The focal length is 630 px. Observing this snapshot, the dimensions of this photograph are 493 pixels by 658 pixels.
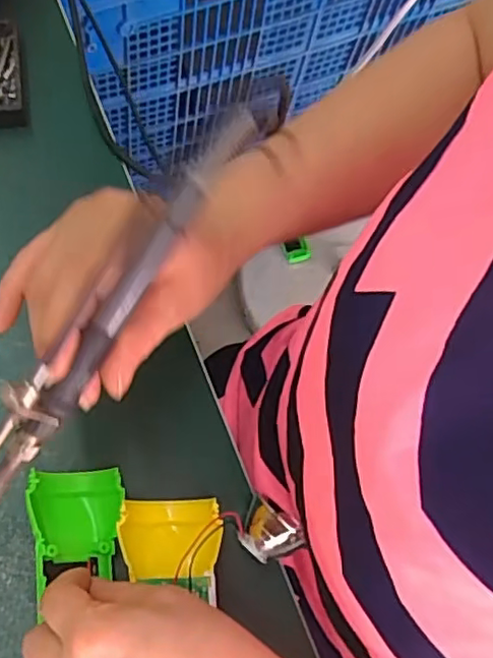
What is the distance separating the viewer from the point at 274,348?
0.49 metres

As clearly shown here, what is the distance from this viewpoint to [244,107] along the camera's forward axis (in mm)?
1005

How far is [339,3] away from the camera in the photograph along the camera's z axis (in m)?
0.91

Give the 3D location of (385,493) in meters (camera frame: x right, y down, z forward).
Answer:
(0.038, 0.049, 0.190)

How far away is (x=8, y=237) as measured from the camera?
1.245 ft

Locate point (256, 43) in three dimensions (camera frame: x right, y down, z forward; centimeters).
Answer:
(0.0, -37.4, 90.2)

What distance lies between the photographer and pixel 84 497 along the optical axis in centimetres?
32.4

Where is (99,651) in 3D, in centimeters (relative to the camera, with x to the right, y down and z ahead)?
(-5.6, 12.3, 22.0)

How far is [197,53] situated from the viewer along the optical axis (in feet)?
2.84

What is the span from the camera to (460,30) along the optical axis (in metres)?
0.36

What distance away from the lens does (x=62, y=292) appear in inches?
9.02

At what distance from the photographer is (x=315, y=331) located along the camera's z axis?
275mm

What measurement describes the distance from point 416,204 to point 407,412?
0.260 feet
